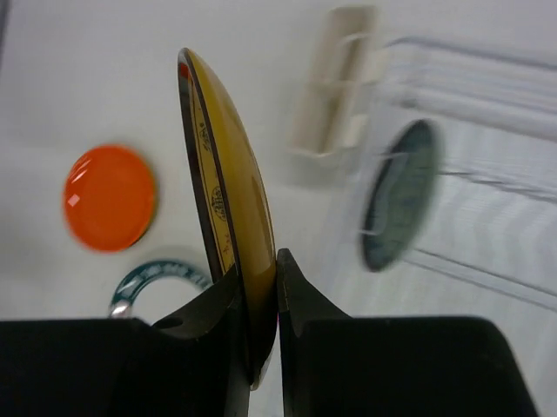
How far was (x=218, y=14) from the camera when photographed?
1.536 feet

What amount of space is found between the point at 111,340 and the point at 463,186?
1.367 ft

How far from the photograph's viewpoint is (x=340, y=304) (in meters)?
0.413

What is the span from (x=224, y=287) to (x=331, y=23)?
0.271 metres

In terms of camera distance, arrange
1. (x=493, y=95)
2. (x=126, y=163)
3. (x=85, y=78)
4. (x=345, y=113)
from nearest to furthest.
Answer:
(x=345, y=113) → (x=493, y=95) → (x=126, y=163) → (x=85, y=78)

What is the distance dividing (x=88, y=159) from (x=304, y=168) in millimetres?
314

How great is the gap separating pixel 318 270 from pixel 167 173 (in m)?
0.247

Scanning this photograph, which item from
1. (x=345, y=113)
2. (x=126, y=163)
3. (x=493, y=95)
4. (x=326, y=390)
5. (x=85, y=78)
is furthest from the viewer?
(x=85, y=78)

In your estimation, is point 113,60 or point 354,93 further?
point 113,60

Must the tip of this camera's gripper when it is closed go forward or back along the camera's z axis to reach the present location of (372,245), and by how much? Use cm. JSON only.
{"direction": "forward", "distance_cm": 20.4}

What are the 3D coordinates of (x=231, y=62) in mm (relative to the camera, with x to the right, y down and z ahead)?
(-65, -199, 460)

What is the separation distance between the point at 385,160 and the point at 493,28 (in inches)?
7.49

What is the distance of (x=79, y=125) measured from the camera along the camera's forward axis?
520 mm

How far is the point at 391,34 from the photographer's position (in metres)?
0.409

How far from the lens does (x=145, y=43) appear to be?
496 millimetres

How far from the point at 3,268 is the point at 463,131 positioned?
0.697m

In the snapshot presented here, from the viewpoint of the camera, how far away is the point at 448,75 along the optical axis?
391 mm

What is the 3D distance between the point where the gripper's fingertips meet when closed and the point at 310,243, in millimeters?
280

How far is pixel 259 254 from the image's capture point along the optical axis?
0.109 meters

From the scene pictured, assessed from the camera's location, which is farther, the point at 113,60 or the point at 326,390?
the point at 113,60

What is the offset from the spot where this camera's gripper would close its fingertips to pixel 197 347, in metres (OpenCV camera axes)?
(-0.006, -0.001, -0.104)

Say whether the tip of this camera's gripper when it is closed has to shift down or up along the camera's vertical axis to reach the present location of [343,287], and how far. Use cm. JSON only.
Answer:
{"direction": "down", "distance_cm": 7.2}

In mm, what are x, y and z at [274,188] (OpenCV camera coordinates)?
(-7, -28, 439)

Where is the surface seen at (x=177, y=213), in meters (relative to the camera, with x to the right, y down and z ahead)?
(-0.142, 0.003, 0.472)

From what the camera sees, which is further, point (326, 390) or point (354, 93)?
point (354, 93)

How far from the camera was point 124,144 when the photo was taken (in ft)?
1.634

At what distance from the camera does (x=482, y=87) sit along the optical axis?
15.01 inches
